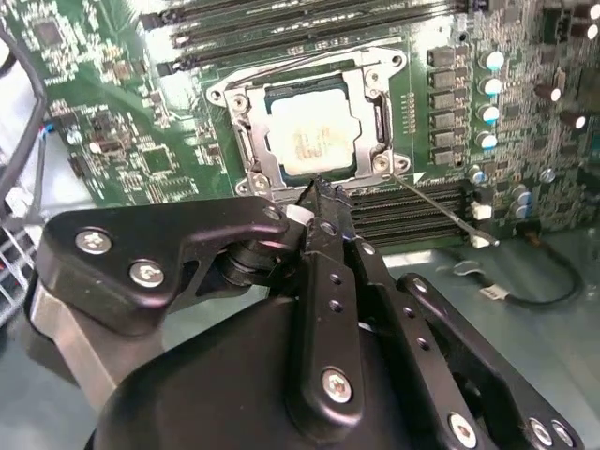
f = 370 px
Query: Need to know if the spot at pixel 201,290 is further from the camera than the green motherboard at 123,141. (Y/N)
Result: N
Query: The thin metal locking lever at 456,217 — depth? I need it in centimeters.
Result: It's 22.1 cm away.
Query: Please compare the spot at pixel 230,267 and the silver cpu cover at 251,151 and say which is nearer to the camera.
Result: It looks like the spot at pixel 230,267 is nearer.
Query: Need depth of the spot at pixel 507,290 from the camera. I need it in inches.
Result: It's 8.1 in away.
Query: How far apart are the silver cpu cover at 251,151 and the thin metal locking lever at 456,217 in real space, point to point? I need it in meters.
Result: I'd say 0.126 m.
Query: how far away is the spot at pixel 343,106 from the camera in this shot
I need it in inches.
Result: Roughly 7.4 in.
